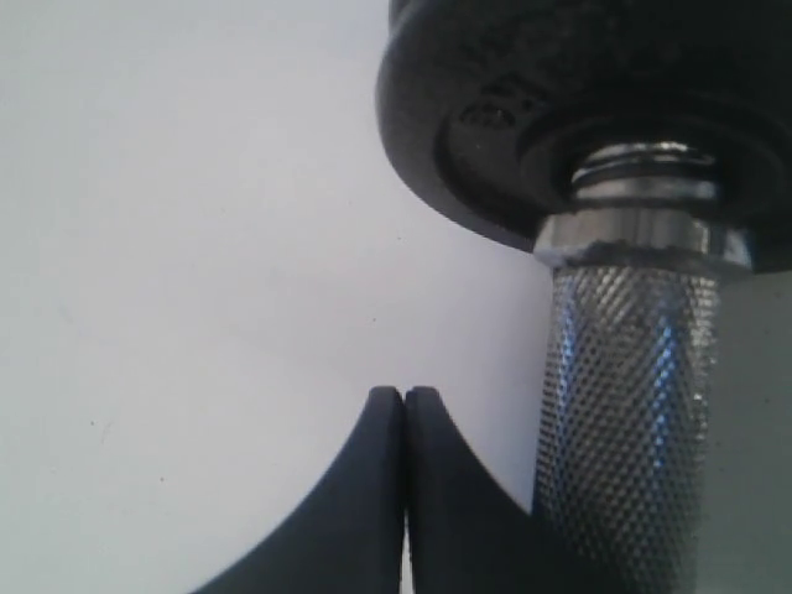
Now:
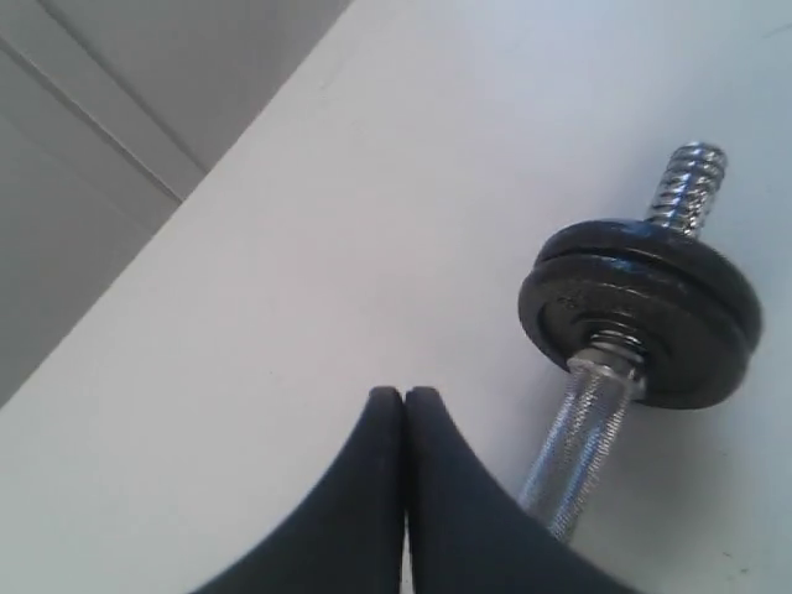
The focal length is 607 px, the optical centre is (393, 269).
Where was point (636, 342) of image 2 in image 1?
[686, 150]
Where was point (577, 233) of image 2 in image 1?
out of view
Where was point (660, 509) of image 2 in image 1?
out of view
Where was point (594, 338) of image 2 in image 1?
[581, 179]
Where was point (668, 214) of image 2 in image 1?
out of view
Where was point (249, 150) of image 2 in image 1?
out of view
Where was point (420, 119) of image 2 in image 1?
out of view
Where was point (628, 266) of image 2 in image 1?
out of view
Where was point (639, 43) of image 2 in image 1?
out of view
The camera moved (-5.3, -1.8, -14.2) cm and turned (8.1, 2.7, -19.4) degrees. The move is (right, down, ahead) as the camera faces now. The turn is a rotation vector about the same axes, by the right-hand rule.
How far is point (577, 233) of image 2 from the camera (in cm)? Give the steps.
In image 1: out of view, so can't triangulate
Depth by eye ≈ 24.1 cm
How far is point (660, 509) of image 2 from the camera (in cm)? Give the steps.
In image 1: out of view, so can't triangulate
Depth by eye ≈ 26.7 cm
